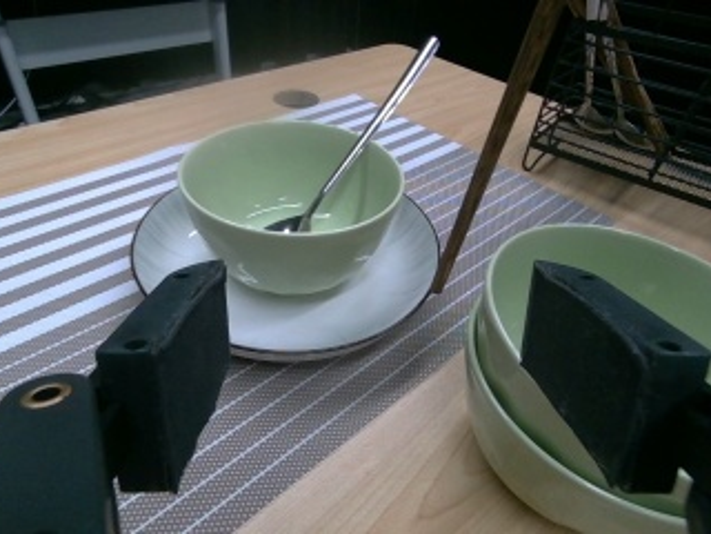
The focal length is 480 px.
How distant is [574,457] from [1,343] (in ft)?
0.893

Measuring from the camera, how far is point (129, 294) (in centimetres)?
28.0

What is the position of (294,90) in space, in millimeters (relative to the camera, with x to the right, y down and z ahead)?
(-69, -197, 535)

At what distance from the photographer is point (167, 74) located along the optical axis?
6.871 ft

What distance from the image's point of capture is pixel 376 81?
1.887 ft

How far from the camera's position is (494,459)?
191 millimetres

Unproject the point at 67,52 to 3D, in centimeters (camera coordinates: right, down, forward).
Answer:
(-95.7, -71.3, 154.7)

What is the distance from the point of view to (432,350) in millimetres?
271

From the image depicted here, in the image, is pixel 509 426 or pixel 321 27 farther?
pixel 321 27

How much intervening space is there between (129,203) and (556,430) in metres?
0.316

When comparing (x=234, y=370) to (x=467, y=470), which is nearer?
(x=467, y=470)

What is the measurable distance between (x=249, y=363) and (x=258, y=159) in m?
0.131

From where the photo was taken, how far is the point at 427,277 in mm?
274

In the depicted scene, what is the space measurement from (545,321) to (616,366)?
21 mm

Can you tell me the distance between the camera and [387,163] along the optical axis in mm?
284

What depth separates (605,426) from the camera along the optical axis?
7.8 centimetres

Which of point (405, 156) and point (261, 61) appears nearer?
point (405, 156)
